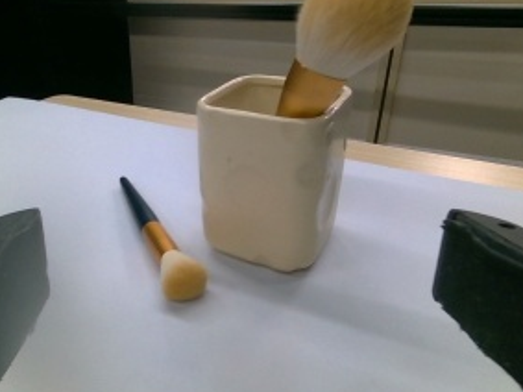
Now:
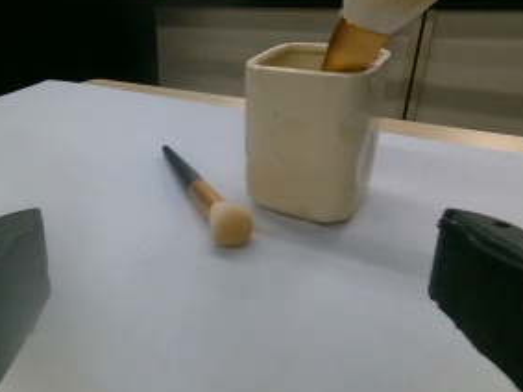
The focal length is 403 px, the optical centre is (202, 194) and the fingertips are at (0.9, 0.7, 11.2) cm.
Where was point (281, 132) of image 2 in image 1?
[236, 177]
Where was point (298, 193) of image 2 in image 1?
[256, 240]
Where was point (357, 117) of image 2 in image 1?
[315, 165]
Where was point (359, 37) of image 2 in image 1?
[314, 81]
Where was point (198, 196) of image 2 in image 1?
[151, 242]
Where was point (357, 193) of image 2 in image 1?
[319, 239]
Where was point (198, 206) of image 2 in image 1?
[151, 252]
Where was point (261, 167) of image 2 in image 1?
[216, 212]
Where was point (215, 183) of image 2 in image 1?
[171, 224]
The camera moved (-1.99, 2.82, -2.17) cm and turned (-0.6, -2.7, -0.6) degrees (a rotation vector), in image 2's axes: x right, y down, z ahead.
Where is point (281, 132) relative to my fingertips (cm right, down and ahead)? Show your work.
Match in image 1: (236, 177)
Lens distortion: small
With the camera's turn undone = (236, 177) rotated by (0.6, 2.7, 0.6) degrees = (255, 173)
Shift in y = 173 - 132 = 41 px
Pixels from centre = 173 - 194 = -21 px
Depth = (focal length * move down - pixels from centre * move ahead) / shift = (403 * 2.82 - (-21) * (-2.17)) / 41 = (1136.46 - 45.57) / 41 = 1090.89 / 41 = 26.6 cm
Right of the camera = (x - centre x) * depth / focal length = (281 - 202) * 26.6 / 403 = 5.2 cm
Down from the camera = (y - centre y) * depth / focal length = (132 - 194) * 26.6 / 403 = -4.1 cm
From the fingertips = (right, down, depth) - fingertips = (5.2, -4.1, 26.6) - (0.9, 0.7, 11.2) = (4.3, -4.8, 15.4) cm
If I closed now, would that point be between the fingertips? no
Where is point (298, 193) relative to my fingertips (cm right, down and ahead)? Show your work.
Match in image 1: (256, 240)
Lens distortion: small
With the camera's turn undone = (256, 240) rotated by (0.6, 2.7, 0.6) degrees = (275, 237)
Shift in y = 237 - 193 = 44 px
Pixels from centre = 237 - 194 = 43 px
Depth = (focal length * move down - pixels from centre * move ahead) / shift = (403 * 2.82 - 43 * (-2.17)) / 44 = (1136.46 - (-93.31)) / 44 = 1229.77 / 44 = 27.9 cm
Right of the camera = (x - centre x) * depth / focal length = (298 - 202) * 27.9 / 403 = 6.6 cm
Down from the camera = (y - centre y) * depth / focal length = (193 - 194) * 27.9 / 403 = -0.1 cm
From the fingertips = (right, down, depth) - fingertips = (6.6, -0.1, 27.9) - (0.9, 0.7, 11.2) = (5.7, -0.8, 16.7) cm
If I closed now, would that point be between the fingertips? no
